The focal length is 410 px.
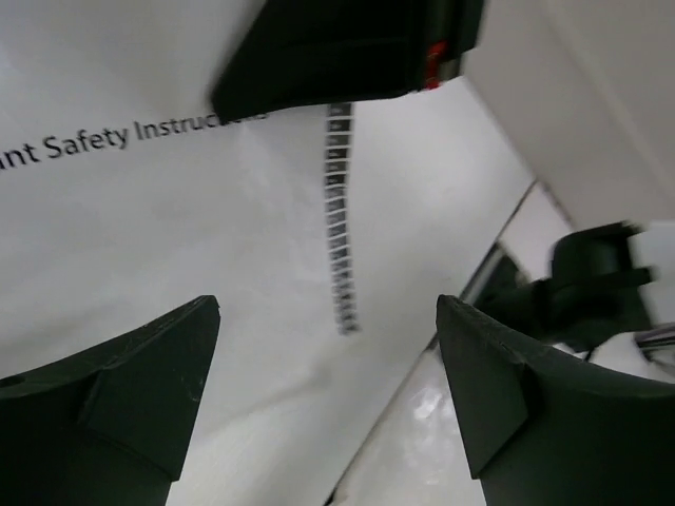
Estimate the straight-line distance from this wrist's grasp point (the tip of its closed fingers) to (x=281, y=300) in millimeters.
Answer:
143

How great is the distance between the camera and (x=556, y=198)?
628 millimetres

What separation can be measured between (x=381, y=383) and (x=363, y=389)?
1.8cm

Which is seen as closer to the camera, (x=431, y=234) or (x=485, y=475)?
(x=485, y=475)

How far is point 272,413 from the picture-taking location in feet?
0.839

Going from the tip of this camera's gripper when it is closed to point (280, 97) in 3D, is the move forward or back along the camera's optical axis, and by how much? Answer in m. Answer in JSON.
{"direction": "forward", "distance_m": 0.020}

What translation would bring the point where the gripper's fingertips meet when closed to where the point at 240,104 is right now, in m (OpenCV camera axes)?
(-0.035, -0.079, 0.018)

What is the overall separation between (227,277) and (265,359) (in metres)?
0.059

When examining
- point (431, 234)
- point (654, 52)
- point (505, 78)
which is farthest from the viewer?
point (505, 78)

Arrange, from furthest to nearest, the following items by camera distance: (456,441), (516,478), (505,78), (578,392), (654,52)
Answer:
(505,78)
(654,52)
(456,441)
(516,478)
(578,392)

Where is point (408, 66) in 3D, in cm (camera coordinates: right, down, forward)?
(2.7, -7.7, 16.4)

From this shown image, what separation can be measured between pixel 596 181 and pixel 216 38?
1.959 ft

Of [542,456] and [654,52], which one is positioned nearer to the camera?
[542,456]

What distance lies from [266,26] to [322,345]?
207 millimetres

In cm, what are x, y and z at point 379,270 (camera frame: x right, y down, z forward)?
(3.3, 1.0, 35.4)

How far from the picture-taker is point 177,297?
248 millimetres

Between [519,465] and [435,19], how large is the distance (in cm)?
14.3

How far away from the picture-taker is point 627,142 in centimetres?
54.3

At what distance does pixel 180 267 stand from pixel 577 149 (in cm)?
56.5

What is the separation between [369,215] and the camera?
1.218ft

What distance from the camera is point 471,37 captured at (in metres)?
0.156

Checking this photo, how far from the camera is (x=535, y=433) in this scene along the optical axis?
0.075m

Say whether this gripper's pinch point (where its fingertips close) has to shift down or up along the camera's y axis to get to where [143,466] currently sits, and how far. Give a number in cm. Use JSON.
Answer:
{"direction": "down", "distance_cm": 3.2}

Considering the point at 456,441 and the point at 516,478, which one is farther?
the point at 456,441

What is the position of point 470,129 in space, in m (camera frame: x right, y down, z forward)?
(0.174, -0.173, 0.548)

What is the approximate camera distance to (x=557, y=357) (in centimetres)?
8.7

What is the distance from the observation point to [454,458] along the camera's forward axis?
12.88 inches
